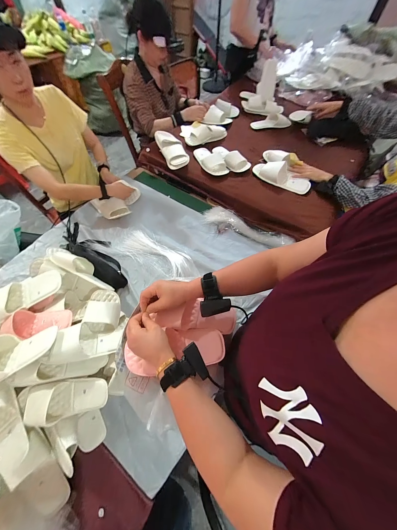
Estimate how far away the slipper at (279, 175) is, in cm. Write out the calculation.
Opposite edges: (252, 167), (310, 188)
Actual span across the line of sight ~ 28.9 cm
Apparent span = sqrt((310 - 252)**2 + (188 - 167)**2) = 62 px
Focal length ~ 200 px
Distance = focal length * actual span / apparent span = 200 * 28.9 / 62 = 93.2 cm
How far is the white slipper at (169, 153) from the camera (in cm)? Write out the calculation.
Opposite edges: (160, 130), (180, 169)
Actual span across the line of sight ~ 22.1 cm
Apparent span = sqrt((180 - 160)**2 + (169 - 130)**2) = 44 px
Distance = focal length * actual span / apparent span = 200 * 22.1 / 44 = 100.5 cm
